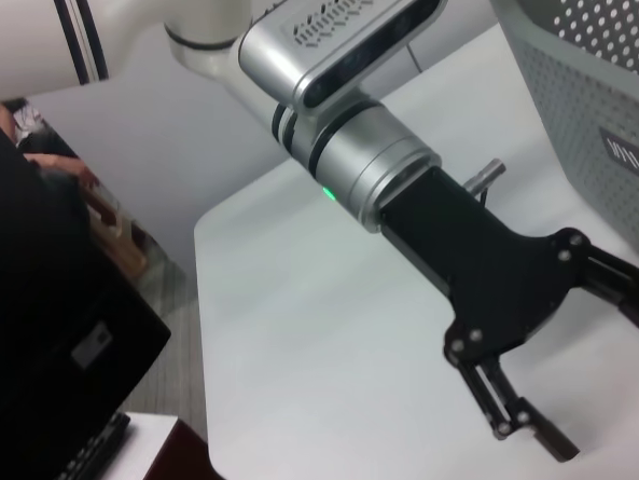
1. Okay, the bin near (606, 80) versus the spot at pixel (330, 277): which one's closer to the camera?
The bin near (606, 80) is closest.
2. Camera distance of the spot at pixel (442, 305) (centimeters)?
It's roughly 46.4 cm from the lens.
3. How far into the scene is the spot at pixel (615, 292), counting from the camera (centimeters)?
It's roughly 32.6 cm from the lens.
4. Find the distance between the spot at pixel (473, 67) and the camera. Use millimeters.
Its depth is about 701 mm.
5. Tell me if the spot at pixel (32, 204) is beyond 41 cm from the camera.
Yes.
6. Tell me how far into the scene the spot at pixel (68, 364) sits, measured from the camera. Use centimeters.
Around 77.0 cm.
